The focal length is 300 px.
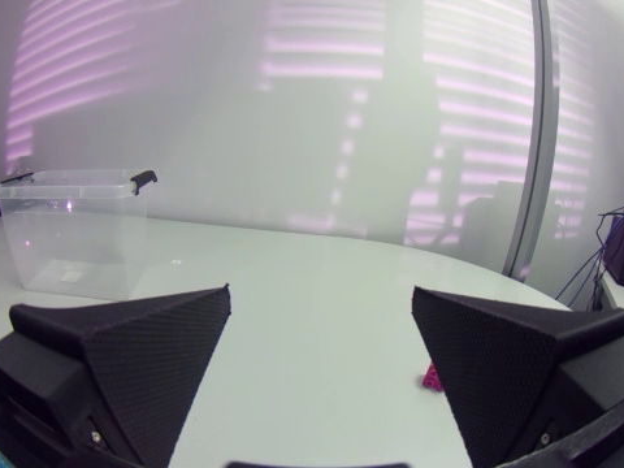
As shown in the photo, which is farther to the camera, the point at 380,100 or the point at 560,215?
the point at 560,215

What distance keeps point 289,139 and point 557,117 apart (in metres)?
0.691

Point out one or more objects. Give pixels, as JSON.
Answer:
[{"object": "container", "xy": [69, 234]}]

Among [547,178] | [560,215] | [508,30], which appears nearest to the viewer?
[547,178]

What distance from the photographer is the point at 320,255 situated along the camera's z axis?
658 millimetres

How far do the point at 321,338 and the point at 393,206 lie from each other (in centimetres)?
52.3

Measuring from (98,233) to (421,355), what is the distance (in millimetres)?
464

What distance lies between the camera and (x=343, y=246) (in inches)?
29.00

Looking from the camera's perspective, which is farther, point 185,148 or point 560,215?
point 560,215

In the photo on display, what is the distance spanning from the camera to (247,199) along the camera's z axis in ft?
2.592

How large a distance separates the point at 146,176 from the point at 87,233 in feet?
0.426

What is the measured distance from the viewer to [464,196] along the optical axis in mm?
797

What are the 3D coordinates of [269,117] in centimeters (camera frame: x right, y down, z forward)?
(-11.3, -30.3, 72.6)

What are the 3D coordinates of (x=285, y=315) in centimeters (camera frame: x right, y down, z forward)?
(-4.0, 11.9, 42.3)

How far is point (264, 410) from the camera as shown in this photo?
25.1cm

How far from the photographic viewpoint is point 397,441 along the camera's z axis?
0.219 metres

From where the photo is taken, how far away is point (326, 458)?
0.662 feet

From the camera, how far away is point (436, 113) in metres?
0.724
